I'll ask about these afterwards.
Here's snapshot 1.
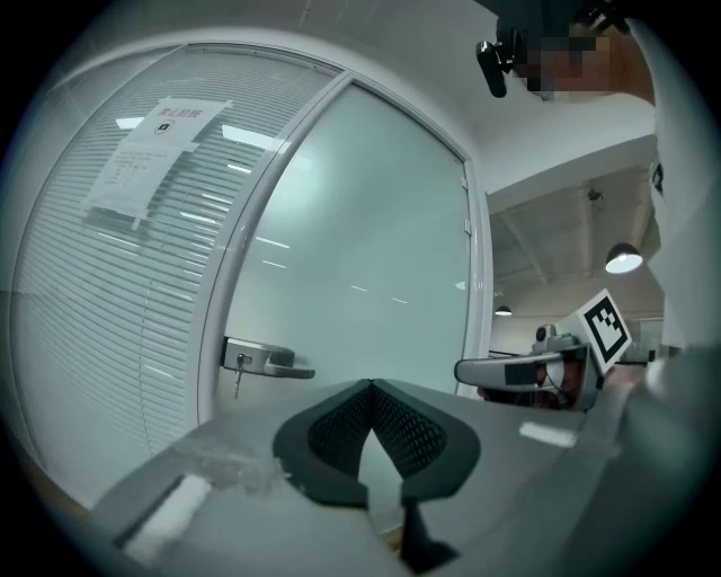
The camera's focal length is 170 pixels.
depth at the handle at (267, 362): 34.4 cm
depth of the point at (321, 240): 45.0 cm
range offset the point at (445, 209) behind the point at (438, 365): 10.3 cm
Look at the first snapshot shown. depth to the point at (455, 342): 66.8 cm
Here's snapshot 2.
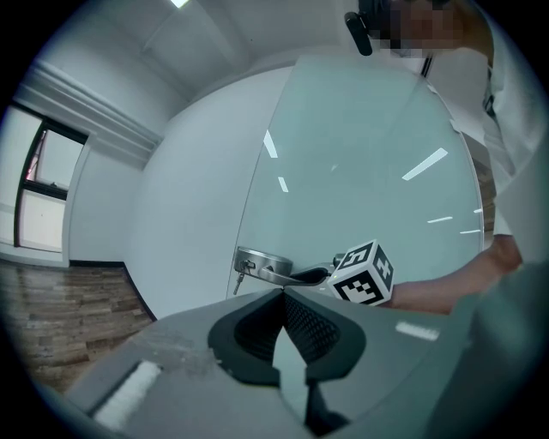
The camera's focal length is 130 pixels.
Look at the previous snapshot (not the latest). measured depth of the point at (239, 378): 32.2 cm
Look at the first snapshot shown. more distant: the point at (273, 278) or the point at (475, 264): the point at (475, 264)
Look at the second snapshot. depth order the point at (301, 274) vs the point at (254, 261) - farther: the point at (254, 261)
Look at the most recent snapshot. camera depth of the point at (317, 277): 26.4 cm
